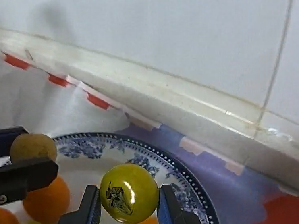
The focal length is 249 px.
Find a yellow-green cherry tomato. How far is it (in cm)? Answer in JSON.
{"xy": [130, 199], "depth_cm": 10.7}
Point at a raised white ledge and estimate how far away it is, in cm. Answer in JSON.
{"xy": [205, 97], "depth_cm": 19.7}
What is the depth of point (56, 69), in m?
0.294
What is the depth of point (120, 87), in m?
0.240
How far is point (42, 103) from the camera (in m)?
0.249
